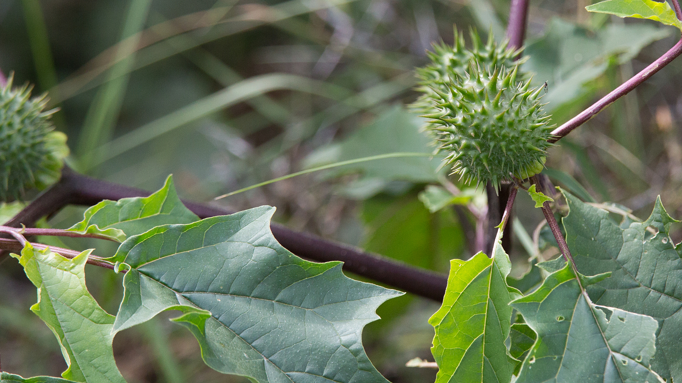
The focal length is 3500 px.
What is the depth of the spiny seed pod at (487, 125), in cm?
107.6
